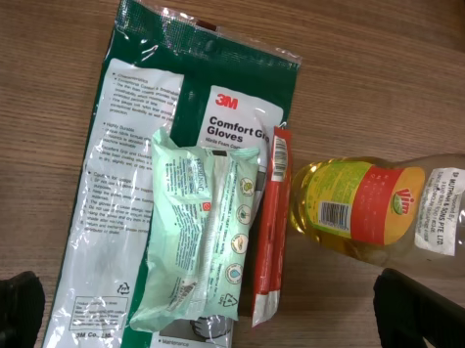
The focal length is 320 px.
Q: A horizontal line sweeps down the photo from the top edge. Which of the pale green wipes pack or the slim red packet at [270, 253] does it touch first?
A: The pale green wipes pack
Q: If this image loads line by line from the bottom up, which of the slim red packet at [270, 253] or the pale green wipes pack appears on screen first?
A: The slim red packet
